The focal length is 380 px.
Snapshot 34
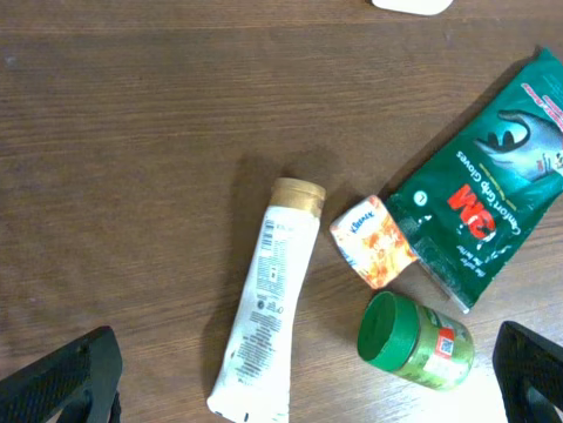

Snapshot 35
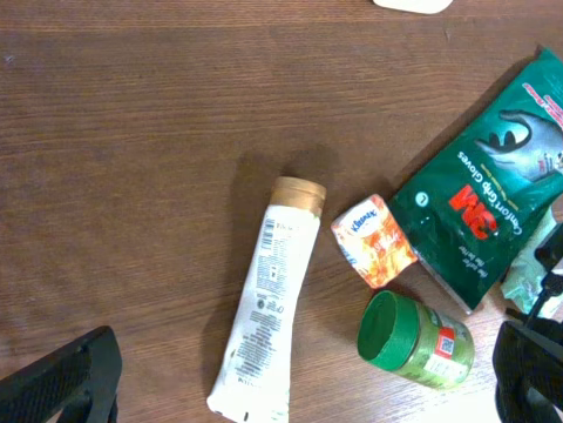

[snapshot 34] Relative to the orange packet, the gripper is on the left.
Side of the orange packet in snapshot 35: right.
